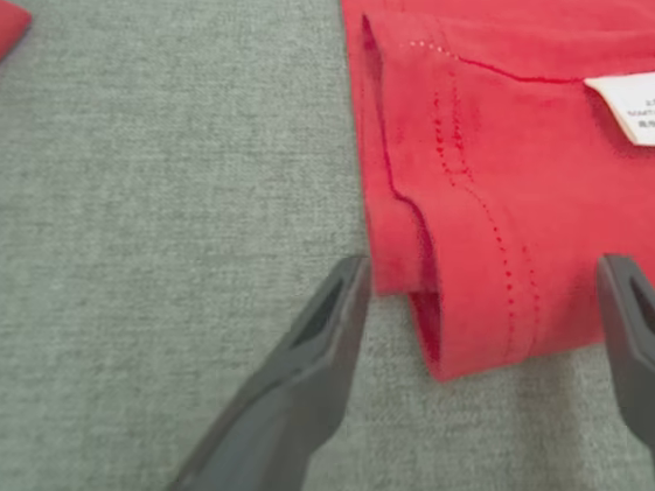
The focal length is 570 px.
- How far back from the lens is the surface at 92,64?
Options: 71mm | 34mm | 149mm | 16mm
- 149mm
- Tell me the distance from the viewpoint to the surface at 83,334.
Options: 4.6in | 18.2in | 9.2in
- 4.6in
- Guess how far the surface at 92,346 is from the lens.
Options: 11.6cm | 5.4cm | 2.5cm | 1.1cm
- 11.6cm
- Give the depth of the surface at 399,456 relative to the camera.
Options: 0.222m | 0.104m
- 0.104m
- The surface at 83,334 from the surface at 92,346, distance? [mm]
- 3mm
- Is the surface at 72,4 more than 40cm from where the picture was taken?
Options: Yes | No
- No
